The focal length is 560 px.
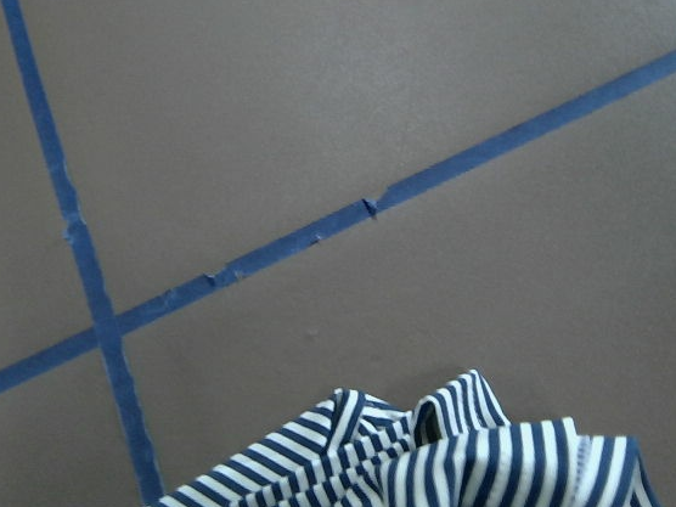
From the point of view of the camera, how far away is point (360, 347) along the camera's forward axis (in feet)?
0.752

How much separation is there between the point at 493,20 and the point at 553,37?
0.031 meters

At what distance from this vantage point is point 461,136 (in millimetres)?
259

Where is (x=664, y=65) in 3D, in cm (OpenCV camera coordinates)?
(15.3, -8.8, 25.9)

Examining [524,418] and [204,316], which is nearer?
[524,418]

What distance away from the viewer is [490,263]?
0.771 feet

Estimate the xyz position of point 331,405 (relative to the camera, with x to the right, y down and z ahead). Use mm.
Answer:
(-2, 56, 210)

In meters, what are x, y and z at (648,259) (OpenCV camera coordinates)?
(0.126, 0.002, 0.227)

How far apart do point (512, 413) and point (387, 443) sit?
0.165 ft

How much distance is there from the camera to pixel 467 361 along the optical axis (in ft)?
0.727

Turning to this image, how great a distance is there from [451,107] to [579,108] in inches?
2.27

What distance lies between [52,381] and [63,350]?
1.3cm

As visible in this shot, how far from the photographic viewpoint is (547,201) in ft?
0.794

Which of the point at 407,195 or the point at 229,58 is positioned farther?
the point at 229,58

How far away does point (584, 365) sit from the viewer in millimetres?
215

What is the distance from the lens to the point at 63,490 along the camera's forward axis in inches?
8.80

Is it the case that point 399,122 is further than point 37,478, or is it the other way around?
point 399,122

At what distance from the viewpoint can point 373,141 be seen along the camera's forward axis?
0.868 feet

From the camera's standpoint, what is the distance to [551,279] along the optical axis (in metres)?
0.229

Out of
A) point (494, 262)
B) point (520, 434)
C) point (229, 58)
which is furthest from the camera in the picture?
point (229, 58)

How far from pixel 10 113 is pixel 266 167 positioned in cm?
15.0

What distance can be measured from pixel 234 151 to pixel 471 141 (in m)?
0.113

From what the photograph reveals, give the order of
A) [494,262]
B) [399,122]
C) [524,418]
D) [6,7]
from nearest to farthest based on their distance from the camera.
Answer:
[524,418]
[494,262]
[399,122]
[6,7]
